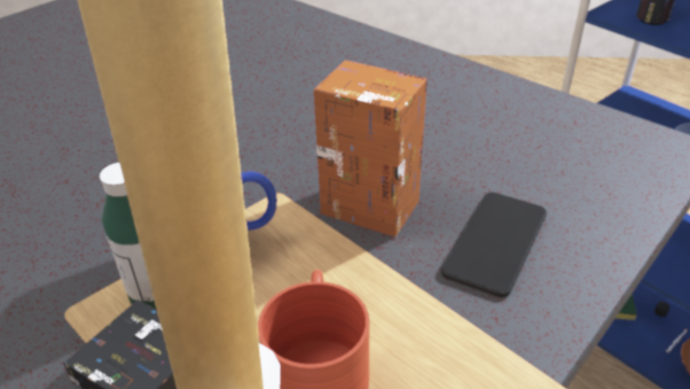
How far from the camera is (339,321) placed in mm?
558

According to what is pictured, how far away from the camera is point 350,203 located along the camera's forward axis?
2.289ft

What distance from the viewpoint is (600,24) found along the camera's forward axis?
4.333 ft

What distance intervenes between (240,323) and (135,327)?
293mm

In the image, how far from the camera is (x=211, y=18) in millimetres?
222

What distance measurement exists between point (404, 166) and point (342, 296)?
6.89 inches

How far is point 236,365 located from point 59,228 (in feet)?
1.557

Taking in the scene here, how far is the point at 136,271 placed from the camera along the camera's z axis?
584mm

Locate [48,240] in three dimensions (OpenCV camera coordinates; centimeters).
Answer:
(-31.7, 5.0, 70.5)

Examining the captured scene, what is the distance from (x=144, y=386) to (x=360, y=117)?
30.5 cm

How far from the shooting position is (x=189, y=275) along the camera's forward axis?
277mm

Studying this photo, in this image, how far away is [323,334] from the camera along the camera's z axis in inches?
22.63

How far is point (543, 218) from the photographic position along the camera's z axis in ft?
2.312

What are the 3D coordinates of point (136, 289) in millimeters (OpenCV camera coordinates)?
(-191, 88, 600)

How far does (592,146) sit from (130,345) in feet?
1.968

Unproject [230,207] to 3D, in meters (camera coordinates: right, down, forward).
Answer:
(-0.047, 0.005, 0.269)

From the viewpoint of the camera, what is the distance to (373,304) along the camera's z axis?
2.030ft
